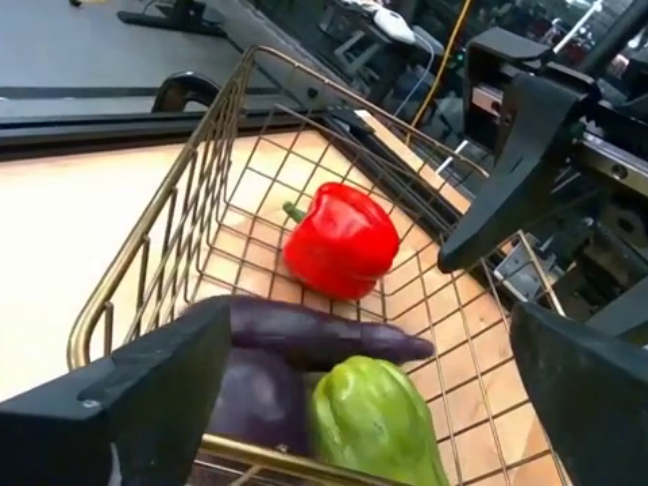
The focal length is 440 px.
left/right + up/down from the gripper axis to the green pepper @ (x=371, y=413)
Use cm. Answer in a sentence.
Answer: To center the green pepper @ (x=371, y=413) on the tool axis, the gripper moves 1 centimeter right and 10 centimeters down.
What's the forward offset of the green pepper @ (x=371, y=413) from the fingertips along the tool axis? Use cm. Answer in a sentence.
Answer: Along where the gripper points, the separation between its tips and the green pepper @ (x=371, y=413) is 8 centimeters.
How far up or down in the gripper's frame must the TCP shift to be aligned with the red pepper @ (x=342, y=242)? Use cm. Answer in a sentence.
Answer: In the gripper's own frame, the vertical correction needed to align with the red pepper @ (x=342, y=242) is 4 centimeters down.
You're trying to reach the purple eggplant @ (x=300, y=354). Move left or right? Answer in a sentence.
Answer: In the photo, the purple eggplant @ (x=300, y=354) is found to the left of the gripper.
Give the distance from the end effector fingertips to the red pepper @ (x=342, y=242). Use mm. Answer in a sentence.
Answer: The red pepper @ (x=342, y=242) lies roughly 192 millimeters from the fingertips.
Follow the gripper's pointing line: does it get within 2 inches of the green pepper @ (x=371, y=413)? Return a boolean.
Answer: false
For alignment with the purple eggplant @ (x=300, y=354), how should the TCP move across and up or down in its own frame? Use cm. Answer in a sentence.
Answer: The alignment correction needed for the purple eggplant @ (x=300, y=354) in the gripper frame is 3 centimeters left and 8 centimeters down.
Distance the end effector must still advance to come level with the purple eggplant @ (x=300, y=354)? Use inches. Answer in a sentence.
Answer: Moving straight along its axis, the tool tip reaches the level of the purple eggplant @ (x=300, y=354) after 4 inches.
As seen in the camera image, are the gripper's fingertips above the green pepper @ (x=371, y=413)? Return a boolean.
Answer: True.
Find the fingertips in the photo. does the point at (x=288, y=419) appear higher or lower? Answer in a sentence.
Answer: The point at (x=288, y=419) is lower in the photo.
